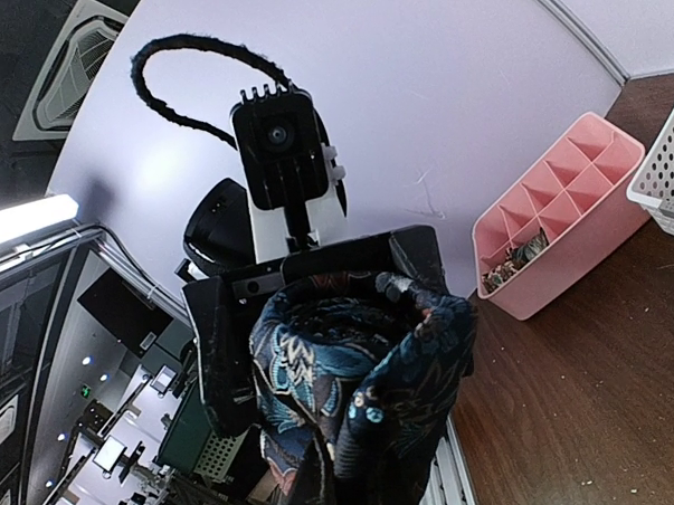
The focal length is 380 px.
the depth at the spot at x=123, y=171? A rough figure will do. Its depth is about 74 centimeters.
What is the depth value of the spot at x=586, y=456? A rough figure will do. That's 28 centimeters.
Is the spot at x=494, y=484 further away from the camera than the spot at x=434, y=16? no
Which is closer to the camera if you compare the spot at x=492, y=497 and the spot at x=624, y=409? The spot at x=624, y=409 is closer to the camera.
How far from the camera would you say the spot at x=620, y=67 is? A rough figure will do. Its depth is about 59 centimeters.
